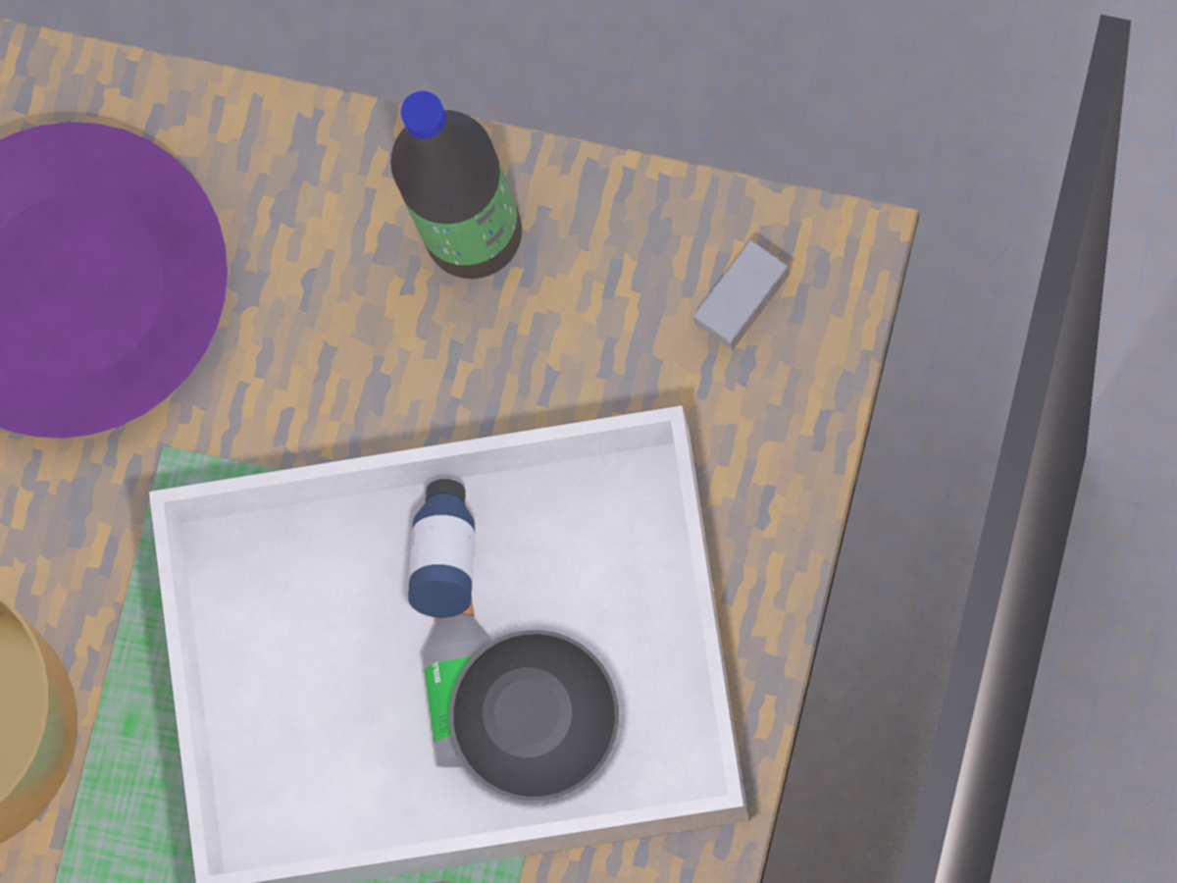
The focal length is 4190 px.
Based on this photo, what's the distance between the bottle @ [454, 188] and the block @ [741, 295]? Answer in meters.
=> 0.27 m.
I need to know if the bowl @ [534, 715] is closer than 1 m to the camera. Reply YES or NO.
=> NO.
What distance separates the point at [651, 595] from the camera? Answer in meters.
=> 3.12 m.
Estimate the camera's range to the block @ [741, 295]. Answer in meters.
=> 3.15 m.
